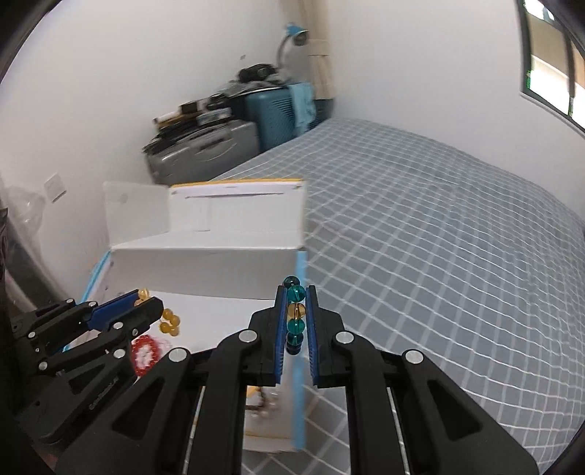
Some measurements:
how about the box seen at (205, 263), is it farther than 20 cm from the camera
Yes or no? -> Yes.
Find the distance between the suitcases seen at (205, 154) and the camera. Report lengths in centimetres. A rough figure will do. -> 74 cm.
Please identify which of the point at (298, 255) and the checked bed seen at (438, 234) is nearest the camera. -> The point at (298, 255).
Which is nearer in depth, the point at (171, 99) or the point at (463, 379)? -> The point at (463, 379).
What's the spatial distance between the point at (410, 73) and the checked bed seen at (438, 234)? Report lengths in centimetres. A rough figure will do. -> 81 cm.
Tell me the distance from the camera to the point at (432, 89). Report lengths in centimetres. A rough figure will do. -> 72 cm.
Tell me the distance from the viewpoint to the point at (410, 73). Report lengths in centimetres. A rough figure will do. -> 74 cm.
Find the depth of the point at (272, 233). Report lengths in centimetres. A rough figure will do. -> 51 cm.
